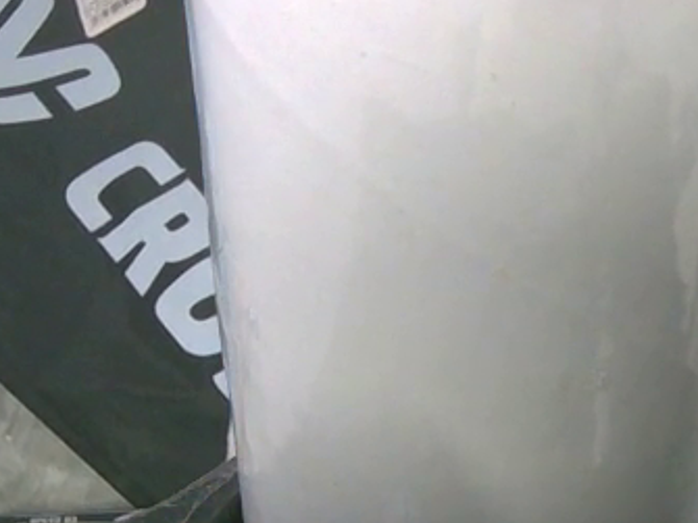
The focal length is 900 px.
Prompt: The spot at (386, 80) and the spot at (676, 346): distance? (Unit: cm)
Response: 3 centimetres

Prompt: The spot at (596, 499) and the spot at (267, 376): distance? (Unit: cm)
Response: 3 centimetres

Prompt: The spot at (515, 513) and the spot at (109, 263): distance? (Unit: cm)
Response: 36 centimetres

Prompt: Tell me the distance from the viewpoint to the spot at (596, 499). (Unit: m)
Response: 0.08 metres

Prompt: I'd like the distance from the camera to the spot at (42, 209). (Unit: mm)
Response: 443 millimetres

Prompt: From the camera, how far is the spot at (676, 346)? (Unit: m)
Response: 0.07 metres

